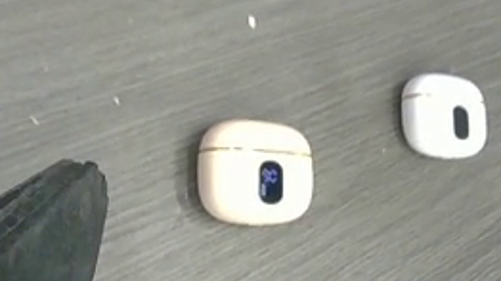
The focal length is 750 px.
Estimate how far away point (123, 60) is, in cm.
31.6
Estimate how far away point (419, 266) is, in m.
0.389
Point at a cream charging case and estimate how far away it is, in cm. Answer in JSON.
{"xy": [253, 163], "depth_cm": 31.5}
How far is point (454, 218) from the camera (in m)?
0.412
